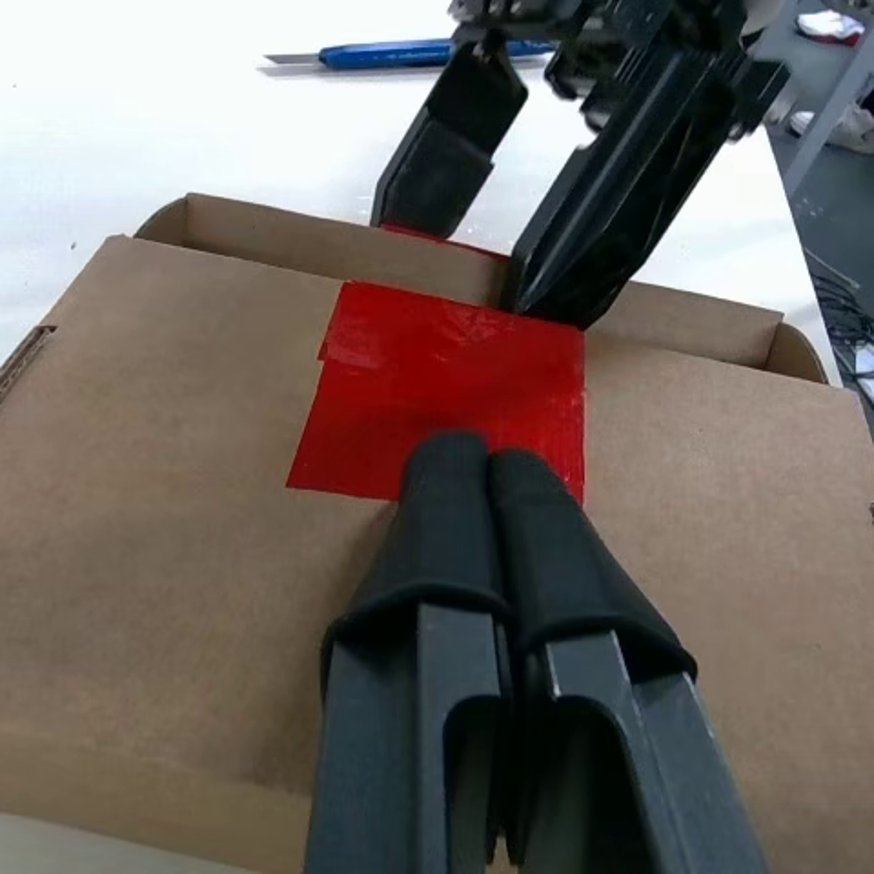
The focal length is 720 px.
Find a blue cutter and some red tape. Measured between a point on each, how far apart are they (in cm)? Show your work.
Blue cutter: pixel (392, 57), depth ≈ 32.9 cm
Red tape: pixel (448, 390), depth ≈ 12.4 cm
Gap in the image plane ≈ 17.0 cm
Depth gap = 32.9 - 12.4 = 20.5 cm
Total distance = sqrt(gap in the image plane^2 + depth gap^2) = sqrt(17.0^2 + 20.5^2) = 26.6 cm
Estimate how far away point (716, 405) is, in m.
0.13
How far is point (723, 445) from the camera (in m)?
0.12
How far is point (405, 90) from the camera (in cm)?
33.6
